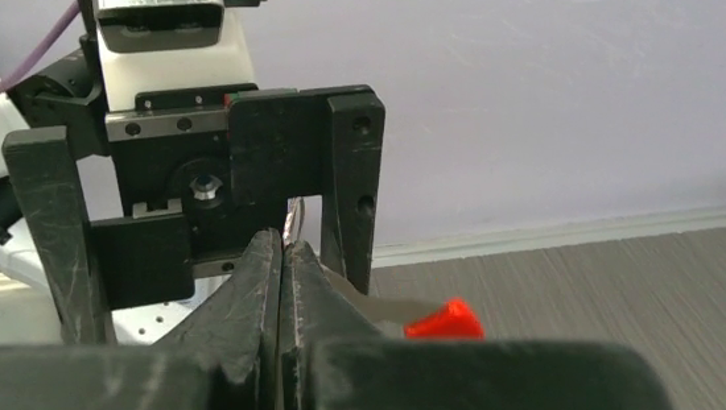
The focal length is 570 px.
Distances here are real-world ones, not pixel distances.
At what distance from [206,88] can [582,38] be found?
59.7cm

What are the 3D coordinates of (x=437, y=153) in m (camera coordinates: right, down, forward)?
(0.096, -0.069, 0.772)

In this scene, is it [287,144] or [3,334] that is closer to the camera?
[287,144]

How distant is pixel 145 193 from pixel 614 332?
59.3 centimetres

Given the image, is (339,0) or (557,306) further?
(557,306)

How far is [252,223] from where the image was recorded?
0.848ft

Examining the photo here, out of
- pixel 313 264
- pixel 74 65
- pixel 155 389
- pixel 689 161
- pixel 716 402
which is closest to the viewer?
pixel 155 389

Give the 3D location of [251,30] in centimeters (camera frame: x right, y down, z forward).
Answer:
(-12.8, -19.9, 63.4)

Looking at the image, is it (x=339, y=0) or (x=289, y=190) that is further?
(x=339, y=0)

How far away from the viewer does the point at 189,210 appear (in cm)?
24.4

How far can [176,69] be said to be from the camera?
210 millimetres

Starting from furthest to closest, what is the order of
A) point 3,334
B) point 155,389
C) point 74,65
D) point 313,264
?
point 3,334, point 74,65, point 313,264, point 155,389

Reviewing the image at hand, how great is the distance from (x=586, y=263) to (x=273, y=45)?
0.474m

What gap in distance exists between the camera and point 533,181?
82.2 centimetres

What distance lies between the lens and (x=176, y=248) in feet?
0.774

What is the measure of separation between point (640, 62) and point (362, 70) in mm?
340

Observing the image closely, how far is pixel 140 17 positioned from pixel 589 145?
72.2cm

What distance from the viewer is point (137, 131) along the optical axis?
209 mm

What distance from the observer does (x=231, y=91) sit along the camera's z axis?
221 millimetres

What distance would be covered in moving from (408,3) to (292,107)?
0.472m

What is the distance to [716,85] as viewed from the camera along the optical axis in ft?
2.503

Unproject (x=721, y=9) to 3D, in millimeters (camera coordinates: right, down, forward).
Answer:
(411, -227, 700)

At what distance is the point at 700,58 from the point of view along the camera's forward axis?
2.416 ft
